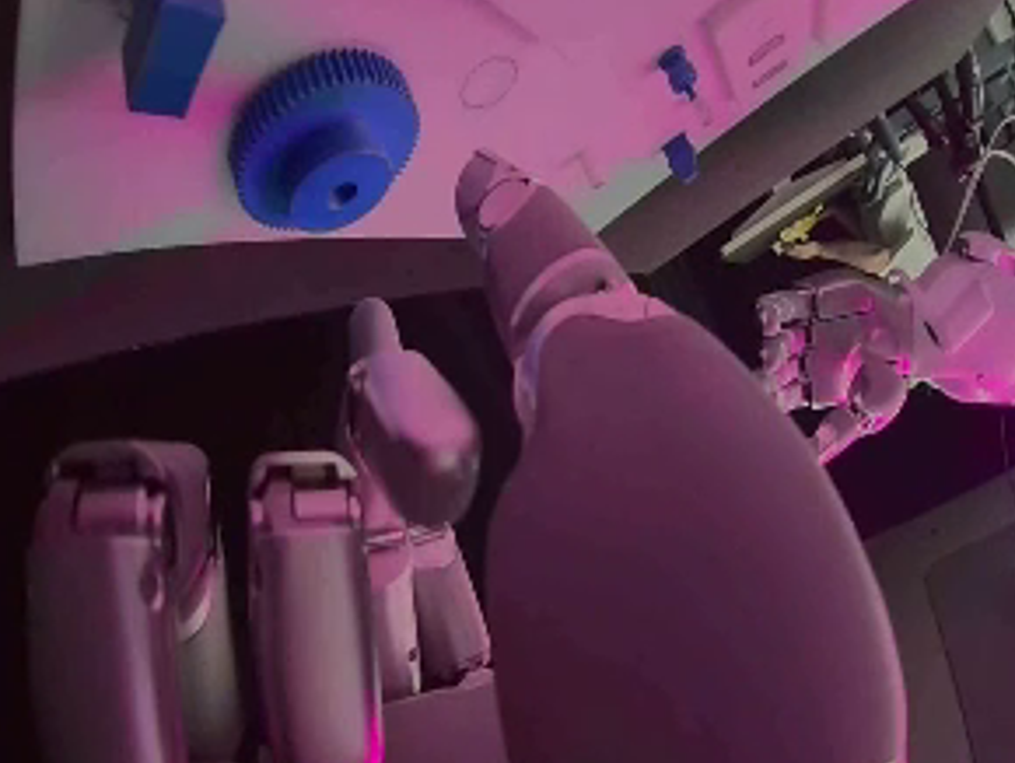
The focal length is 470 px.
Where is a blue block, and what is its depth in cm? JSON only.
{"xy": [176, 26], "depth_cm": 6.0}
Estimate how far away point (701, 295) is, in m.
2.151
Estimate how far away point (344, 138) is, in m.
0.121
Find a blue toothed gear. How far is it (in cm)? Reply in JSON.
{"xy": [316, 148], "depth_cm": 11.9}
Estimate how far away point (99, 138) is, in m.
0.089
